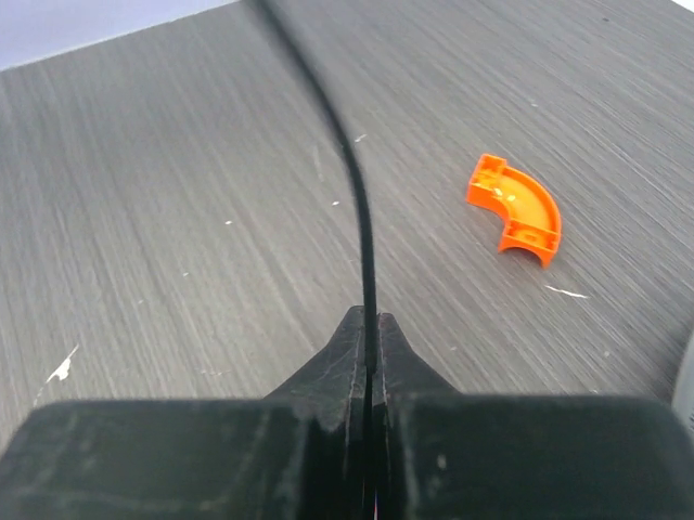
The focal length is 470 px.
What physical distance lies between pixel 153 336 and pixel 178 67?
264 millimetres

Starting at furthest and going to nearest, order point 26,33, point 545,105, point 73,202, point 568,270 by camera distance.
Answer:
1. point 26,33
2. point 545,105
3. point 73,202
4. point 568,270

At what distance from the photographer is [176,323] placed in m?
0.281

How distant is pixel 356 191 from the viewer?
330 mm

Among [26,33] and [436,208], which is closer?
[436,208]

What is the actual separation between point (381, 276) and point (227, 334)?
97 mm

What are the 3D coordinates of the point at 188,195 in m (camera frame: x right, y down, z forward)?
(-0.111, -0.045, 0.338)

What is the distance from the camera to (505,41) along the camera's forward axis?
42.3 centimetres

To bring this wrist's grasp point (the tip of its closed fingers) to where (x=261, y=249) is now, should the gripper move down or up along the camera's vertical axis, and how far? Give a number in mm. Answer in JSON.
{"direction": "up", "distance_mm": 26}

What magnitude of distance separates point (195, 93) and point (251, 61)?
0.197ft

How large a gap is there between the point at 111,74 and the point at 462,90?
0.306 m

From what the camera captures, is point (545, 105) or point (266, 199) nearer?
point (266, 199)

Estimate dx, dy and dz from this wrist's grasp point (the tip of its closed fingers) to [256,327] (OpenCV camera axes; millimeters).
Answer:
(-59, 19, 127)

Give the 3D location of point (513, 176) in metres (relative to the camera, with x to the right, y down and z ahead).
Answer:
(0.113, -0.057, 0.311)

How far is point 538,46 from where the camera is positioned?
0.417 m

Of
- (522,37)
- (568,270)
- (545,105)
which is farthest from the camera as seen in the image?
(522,37)

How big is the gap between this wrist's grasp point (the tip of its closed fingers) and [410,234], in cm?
16.5

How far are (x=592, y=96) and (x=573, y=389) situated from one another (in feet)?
0.843

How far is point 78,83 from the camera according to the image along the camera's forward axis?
420 mm

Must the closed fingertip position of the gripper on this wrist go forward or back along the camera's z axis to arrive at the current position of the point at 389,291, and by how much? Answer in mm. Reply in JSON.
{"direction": "forward", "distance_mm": 134}

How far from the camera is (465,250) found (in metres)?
0.296

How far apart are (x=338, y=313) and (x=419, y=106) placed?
7.73 inches

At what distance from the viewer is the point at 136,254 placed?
312mm

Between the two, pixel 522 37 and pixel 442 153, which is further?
pixel 522 37

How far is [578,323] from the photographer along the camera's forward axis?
262 millimetres

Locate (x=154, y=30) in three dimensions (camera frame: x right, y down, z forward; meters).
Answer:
(-0.183, -0.220, 0.462)

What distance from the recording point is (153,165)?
357mm
